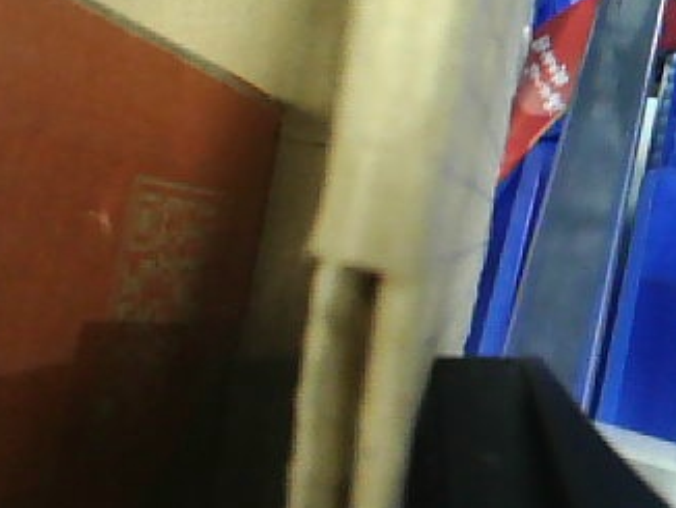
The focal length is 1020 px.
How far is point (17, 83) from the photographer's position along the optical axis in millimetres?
109

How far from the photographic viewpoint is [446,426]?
0.096m

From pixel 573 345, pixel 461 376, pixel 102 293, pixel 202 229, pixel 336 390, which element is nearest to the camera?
pixel 336 390

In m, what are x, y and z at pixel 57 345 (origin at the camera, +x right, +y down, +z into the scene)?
(-0.033, 0.011, 0.125)

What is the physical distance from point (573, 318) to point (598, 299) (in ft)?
0.049

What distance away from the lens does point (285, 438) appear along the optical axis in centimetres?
12.3

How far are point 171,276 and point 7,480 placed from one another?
0.042 meters

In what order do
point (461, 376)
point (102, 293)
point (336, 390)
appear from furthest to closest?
1. point (102, 293)
2. point (461, 376)
3. point (336, 390)

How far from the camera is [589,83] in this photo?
0.523m

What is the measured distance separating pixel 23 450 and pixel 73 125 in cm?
3.8

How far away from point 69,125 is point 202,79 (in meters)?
0.037

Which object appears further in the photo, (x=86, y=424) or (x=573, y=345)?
(x=573, y=345)

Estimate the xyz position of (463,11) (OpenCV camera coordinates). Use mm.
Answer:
(10, -19, 78)

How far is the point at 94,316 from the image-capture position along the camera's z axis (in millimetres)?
134

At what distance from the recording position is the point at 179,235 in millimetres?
158

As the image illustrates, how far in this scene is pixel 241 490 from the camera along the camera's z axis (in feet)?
0.332

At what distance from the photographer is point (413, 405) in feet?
0.302

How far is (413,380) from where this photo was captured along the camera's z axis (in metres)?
0.089

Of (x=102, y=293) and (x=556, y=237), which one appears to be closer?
(x=102, y=293)

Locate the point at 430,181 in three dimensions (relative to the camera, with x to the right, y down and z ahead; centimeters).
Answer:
(0.7, -0.6, 7.9)

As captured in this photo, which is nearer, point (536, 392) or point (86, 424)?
point (536, 392)

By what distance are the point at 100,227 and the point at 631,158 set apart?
1.275 ft
